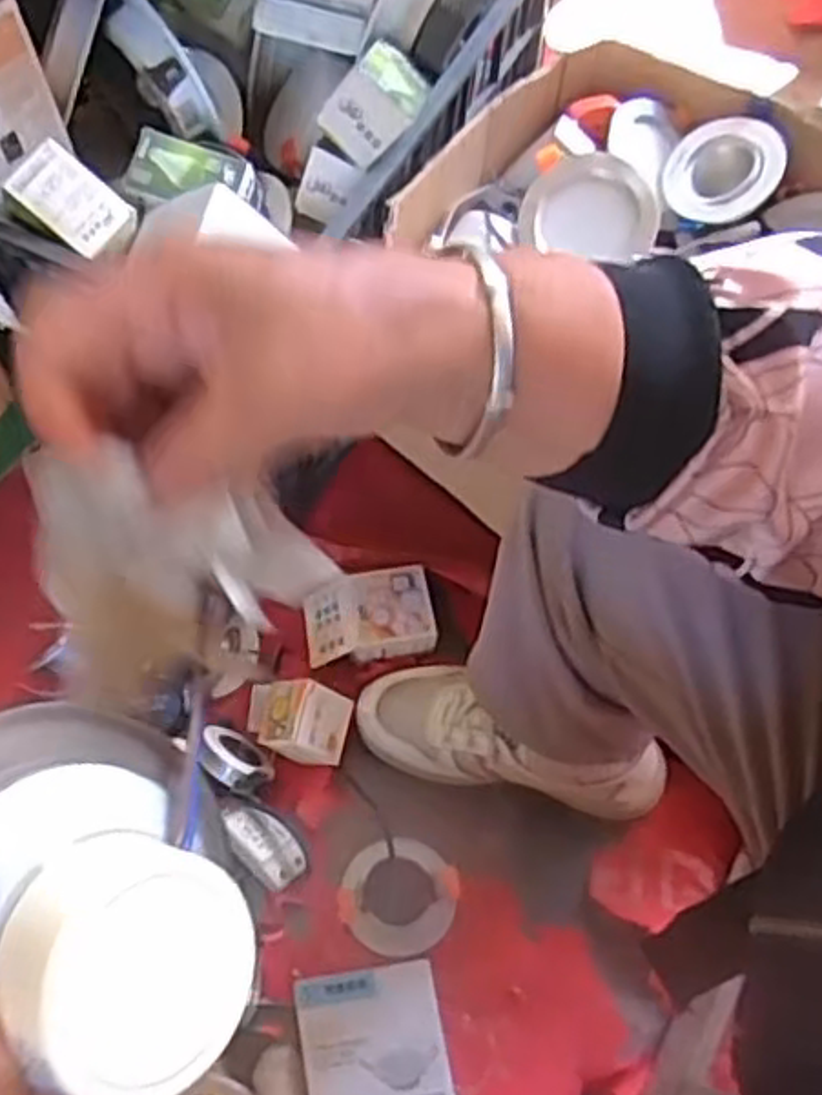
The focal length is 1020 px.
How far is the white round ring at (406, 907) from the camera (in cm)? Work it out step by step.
Edge pixels: (398, 837), (398, 961)
Real span ≈ 9.7 cm
Span in the image = 961 - 837 = 124 px
Distance from the camera = focal length · real span / span in the image = 1020 · 9.7 / 124 = 79.8 cm
